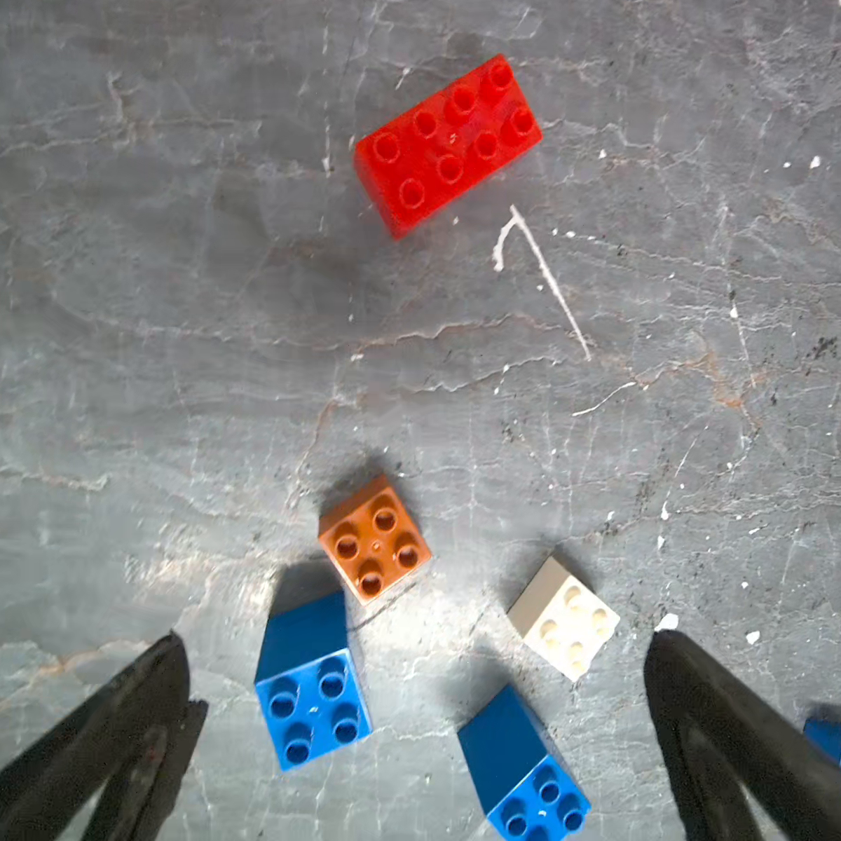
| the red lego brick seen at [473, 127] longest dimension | 0.066 meters |
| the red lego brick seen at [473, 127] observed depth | 0.170 meters |
